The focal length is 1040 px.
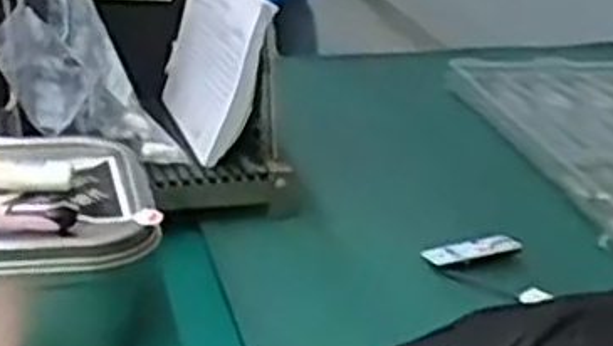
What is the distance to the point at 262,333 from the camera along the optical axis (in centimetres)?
64.9

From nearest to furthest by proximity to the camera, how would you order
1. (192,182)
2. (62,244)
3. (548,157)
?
(62,244) → (192,182) → (548,157)

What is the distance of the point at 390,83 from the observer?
1.089 meters

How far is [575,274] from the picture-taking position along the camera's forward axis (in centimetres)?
75.4

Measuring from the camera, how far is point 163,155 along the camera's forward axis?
78.8 cm

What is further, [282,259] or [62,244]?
[282,259]

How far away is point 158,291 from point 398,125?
397mm

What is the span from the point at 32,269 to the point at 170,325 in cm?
12.4

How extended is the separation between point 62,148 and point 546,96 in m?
0.521

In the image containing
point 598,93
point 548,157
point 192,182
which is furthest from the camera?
point 598,93

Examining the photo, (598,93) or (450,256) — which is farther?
(598,93)

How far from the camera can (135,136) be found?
0.811 metres

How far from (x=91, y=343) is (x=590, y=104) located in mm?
584

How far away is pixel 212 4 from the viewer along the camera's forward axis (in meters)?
0.863

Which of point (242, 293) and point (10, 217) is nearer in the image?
point (10, 217)

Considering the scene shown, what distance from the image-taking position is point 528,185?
86.2 cm

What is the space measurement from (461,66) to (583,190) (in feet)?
0.999

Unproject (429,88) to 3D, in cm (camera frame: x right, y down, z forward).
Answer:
(12.3, -8.6, 106.4)

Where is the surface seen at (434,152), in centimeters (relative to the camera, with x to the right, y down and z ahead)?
(11.5, -1.9, 95.8)

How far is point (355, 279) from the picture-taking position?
0.709 metres

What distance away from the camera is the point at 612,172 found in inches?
33.11

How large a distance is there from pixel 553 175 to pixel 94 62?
1.247 feet

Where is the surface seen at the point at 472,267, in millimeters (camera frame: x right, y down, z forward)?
(112, 64, 718)
